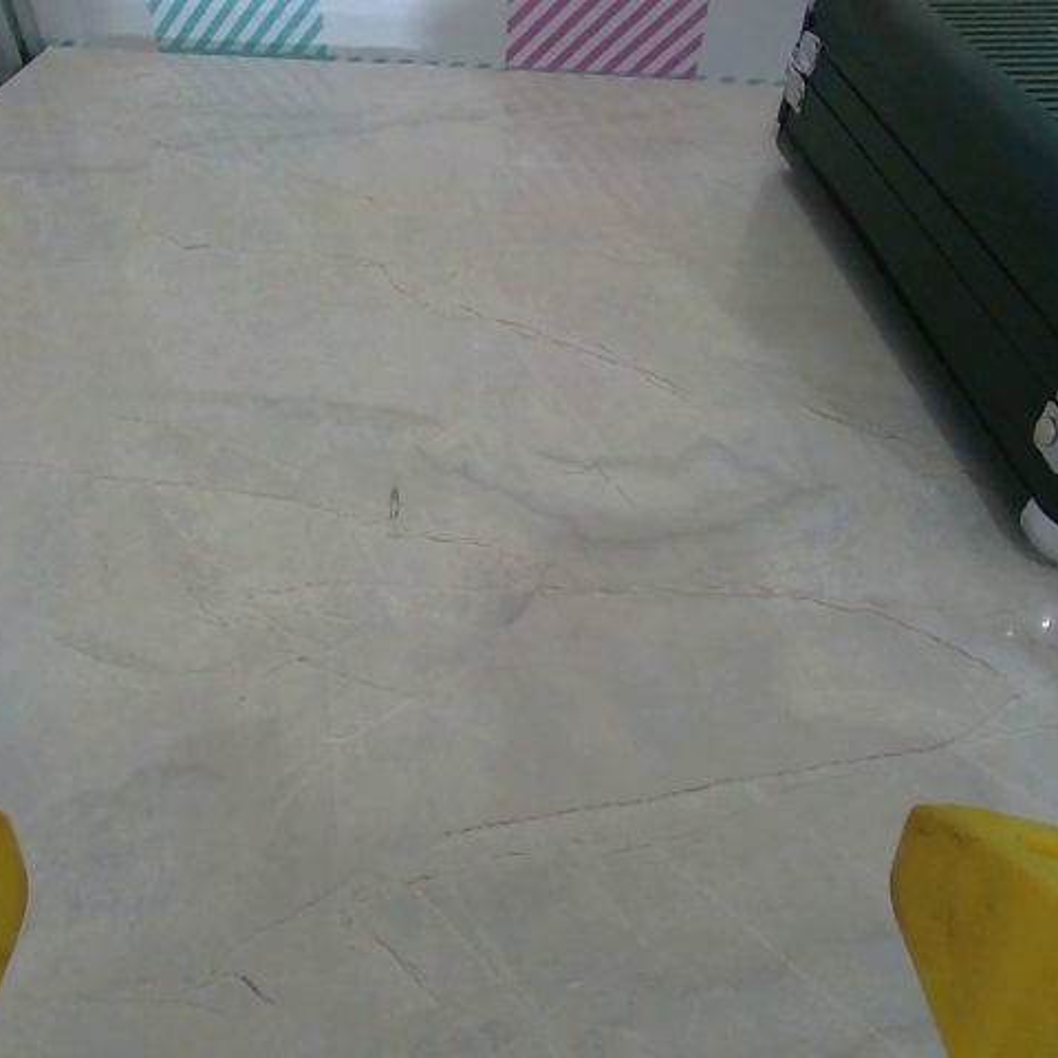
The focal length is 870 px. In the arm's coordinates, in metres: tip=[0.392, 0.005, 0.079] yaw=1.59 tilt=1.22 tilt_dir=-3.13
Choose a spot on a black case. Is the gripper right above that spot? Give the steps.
Black case: pixel (981, 133)
Going straight down, the gripper lands at: (450, 1012)
Gap right in the image ~ 0.125 m
Gap up in the image ~ 0.167 m
Image right, in the arm's axes = (cos(yaw), sin(yaw)) = (cos(1.59), sin(1.59)) = (-0.019, 1.000)
Image up, in the arm's axes = (-sin(yaw), cos(yaw)) = (-1.000, -0.019)
Move = gap right * image right + gap up * image up = 0.125 * (-0.019, 1.000) + 0.167 * (-1.000, -0.019) = (-0.169, 0.122) m
Target = tip + move = (0.392, 0.005) + (-0.169, 0.122) = (0.223, 0.127) m
Distance to move = sqrt((-0.169)**2 + 0.122**2) = 0.208 m
Lined up (within 0.02 m)? 0.208 >= 0.02, so no
